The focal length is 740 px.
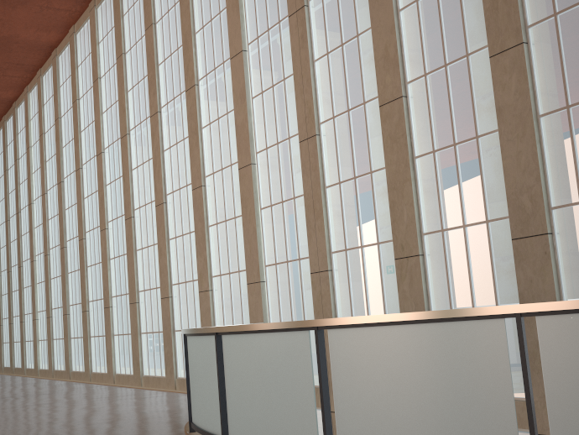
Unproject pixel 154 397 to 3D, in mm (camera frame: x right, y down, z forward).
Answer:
(-3618, 4834, 19721)

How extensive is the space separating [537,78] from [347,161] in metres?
5.67

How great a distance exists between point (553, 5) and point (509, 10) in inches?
34.2

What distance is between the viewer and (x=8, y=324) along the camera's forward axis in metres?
49.9

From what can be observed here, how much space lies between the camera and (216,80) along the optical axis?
79.3 ft

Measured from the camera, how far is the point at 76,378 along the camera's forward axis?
1440 inches

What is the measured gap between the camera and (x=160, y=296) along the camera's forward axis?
27.6 meters

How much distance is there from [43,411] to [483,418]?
13.7m

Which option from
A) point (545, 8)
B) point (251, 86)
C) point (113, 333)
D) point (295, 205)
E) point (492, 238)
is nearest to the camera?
point (545, 8)

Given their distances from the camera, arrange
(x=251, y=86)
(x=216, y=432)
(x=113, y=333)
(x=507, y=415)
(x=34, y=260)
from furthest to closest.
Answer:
(x=34, y=260) > (x=113, y=333) > (x=251, y=86) > (x=216, y=432) > (x=507, y=415)

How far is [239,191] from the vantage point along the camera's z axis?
75.0ft

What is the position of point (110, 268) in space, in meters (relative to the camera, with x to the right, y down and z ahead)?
(-7.98, 2.26, 32.65)

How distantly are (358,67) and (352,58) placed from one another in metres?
0.38

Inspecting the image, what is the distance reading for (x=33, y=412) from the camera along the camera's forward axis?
18.0 m

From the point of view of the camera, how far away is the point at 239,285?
74.7 ft

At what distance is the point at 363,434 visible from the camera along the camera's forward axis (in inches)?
319

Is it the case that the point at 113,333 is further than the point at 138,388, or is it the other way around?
the point at 113,333

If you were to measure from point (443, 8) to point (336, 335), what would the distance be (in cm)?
955

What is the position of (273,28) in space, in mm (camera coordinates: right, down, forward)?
(-452, -5368, 21233)

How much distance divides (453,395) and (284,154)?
13842 mm

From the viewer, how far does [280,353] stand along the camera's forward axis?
30.1 ft

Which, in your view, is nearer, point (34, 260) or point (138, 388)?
point (138, 388)
